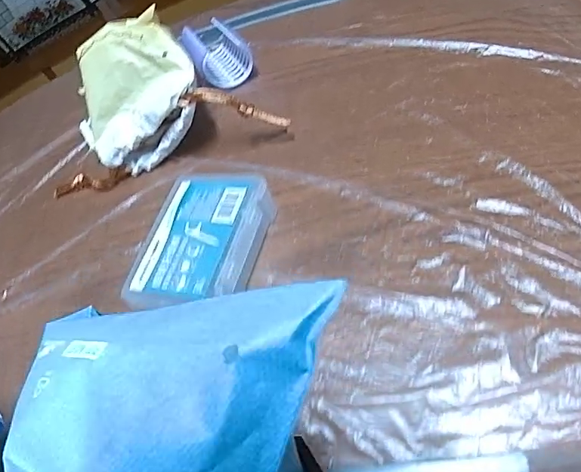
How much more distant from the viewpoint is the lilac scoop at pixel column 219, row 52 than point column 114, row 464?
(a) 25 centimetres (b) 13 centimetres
(a)
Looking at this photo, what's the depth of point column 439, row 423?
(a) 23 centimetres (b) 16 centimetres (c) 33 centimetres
(b)
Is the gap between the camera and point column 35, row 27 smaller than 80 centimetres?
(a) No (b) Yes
(a)
